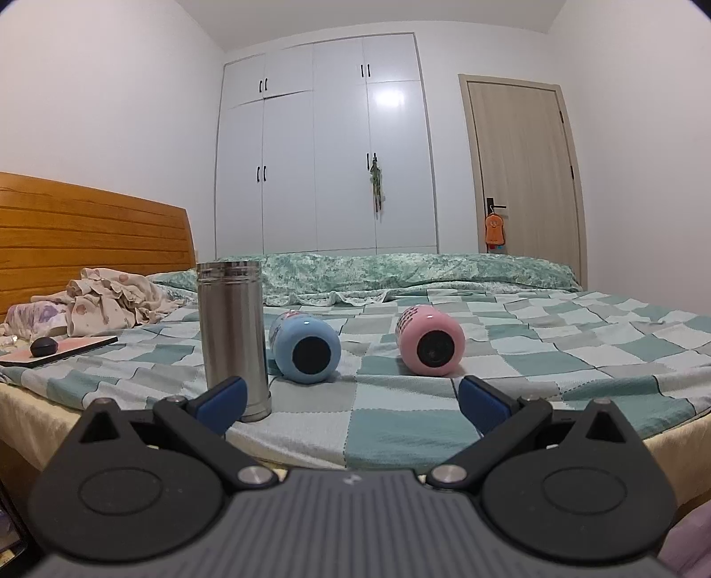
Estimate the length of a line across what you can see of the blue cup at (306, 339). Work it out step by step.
Actual size ≈ 8.1 cm
Endpoints: (291, 379), (315, 317)
Size in the image = √((315 − 291)² + (379 − 317)²) = 66 px
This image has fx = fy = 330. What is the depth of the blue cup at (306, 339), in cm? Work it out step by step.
Distance = focal length × actual size ÷ size in the image = 330 × 8.1 ÷ 66 = 40.5 cm
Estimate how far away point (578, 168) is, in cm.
212.0
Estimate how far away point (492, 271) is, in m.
1.135
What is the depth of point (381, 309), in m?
0.956
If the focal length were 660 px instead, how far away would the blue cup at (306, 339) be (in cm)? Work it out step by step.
Distance = focal length × actual size ÷ size in the image = 660 × 8.1 ÷ 66 = 81.0 cm
